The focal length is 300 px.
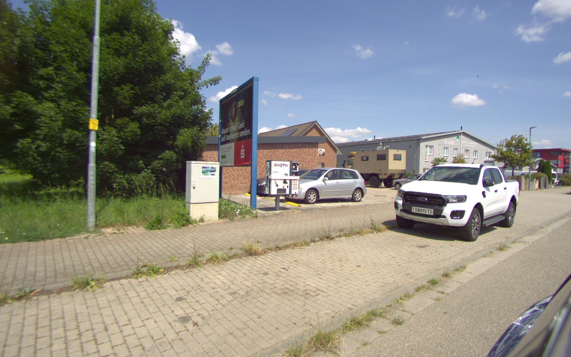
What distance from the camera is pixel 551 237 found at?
7.61 meters

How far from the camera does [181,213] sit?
701cm

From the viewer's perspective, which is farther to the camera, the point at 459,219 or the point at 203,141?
the point at 203,141

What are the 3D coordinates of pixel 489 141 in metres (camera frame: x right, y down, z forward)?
(33.50, -5.77, 49.37)

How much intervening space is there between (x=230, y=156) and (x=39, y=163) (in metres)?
6.38

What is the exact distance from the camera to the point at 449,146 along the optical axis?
44.2m

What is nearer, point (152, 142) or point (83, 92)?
point (83, 92)

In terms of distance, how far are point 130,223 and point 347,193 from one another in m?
8.87

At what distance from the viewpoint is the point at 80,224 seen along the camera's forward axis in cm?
594

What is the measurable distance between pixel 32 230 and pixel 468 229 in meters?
8.84

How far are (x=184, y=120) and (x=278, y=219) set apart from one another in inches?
297

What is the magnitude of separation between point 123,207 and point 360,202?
9142mm

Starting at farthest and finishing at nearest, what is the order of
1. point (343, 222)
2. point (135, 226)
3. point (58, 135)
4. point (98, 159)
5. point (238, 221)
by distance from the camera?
point (98, 159) > point (58, 135) > point (343, 222) > point (238, 221) > point (135, 226)

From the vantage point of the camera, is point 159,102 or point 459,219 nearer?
point 459,219

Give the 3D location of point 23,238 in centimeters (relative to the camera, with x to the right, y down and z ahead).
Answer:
(-448, 99, 507)

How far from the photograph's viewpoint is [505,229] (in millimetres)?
8410

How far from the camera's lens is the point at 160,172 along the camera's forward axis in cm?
1189

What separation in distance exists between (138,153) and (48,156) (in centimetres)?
326

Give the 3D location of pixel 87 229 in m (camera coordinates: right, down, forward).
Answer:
(-3.94, 0.98, 5.89)

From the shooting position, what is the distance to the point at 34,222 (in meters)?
5.73

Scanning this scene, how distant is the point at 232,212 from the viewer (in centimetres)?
813

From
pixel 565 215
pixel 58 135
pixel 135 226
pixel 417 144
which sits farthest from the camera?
pixel 417 144

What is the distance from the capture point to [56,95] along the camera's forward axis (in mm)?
10042
